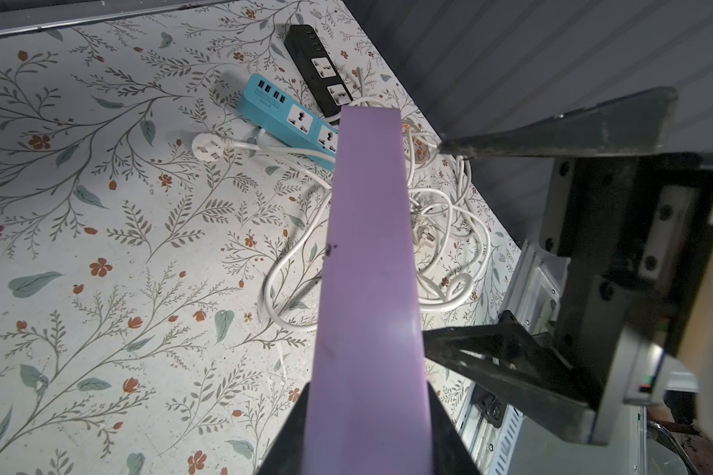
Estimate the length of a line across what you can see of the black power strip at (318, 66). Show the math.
Actual span ≈ 5.5 cm
Opposite edges: (302, 76), (331, 60)
Span in the image = √((331 − 302)² + (76 − 60)²) = 33 px
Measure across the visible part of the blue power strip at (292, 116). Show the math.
Actual span ≈ 5.8 cm
Opposite edges: (278, 138), (301, 104)
Span in the image = √((301 − 278)² + (138 − 104)²) = 41 px
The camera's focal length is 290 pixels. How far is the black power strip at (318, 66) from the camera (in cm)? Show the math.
Distance = focal length × actual span / span in the image = 290 × 5.5 / 33 = 48.3 cm
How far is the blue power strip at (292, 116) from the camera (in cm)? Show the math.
Distance = focal length × actual span / span in the image = 290 × 5.8 / 41 = 41.0 cm
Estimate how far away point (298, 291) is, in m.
0.379
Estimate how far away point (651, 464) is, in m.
1.091
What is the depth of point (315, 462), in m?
0.064
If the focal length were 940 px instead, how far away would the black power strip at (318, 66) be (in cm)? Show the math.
Distance = focal length × actual span / span in the image = 940 × 5.5 / 33 = 156.7 cm
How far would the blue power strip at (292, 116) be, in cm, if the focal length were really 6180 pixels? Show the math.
Distance = focal length × actual span / span in the image = 6180 × 5.8 / 41 = 874.2 cm
